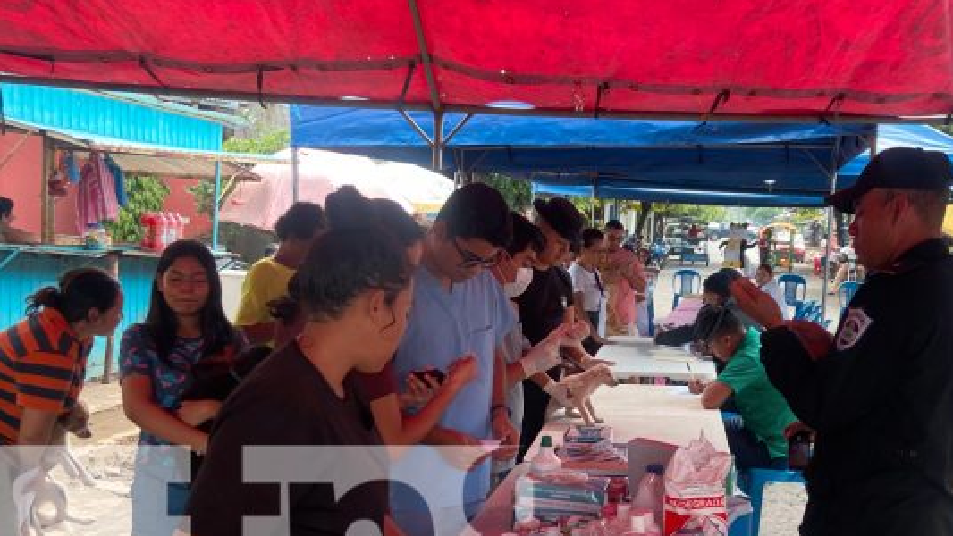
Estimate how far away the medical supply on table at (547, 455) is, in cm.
288.3
